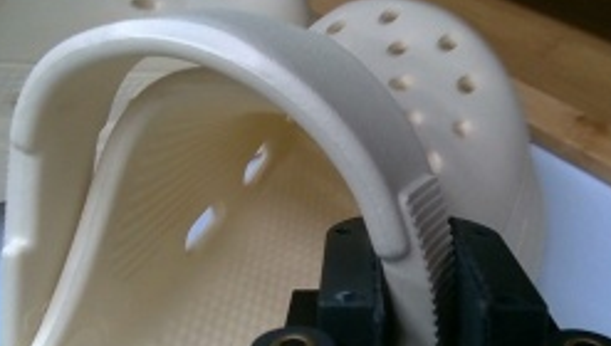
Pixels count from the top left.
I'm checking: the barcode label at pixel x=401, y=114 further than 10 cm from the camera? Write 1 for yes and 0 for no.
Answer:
Barcode label not visible.
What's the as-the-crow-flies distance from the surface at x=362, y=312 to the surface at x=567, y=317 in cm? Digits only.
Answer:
13.4
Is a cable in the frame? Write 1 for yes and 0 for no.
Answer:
0
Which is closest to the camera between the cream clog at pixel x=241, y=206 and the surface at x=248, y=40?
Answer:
surface at x=248, y=40
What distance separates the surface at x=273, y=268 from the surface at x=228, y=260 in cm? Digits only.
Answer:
1.6
